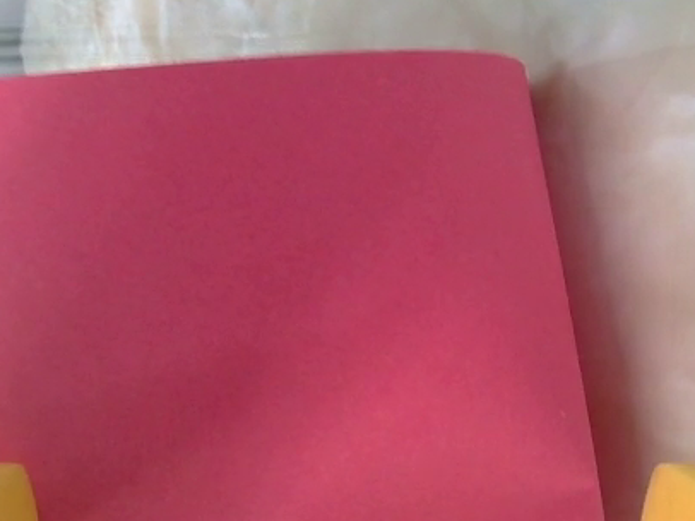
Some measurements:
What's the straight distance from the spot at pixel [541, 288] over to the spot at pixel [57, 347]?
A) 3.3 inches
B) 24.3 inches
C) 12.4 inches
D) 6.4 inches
A)

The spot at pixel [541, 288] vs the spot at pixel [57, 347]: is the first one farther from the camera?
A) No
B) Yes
B)

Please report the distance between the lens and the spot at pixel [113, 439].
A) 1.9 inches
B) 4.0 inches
B)

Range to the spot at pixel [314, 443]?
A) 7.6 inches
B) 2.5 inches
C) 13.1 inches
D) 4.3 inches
D)

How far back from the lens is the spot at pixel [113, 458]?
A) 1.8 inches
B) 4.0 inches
B)

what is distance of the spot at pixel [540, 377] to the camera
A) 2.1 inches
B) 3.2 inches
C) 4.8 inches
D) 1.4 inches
C)

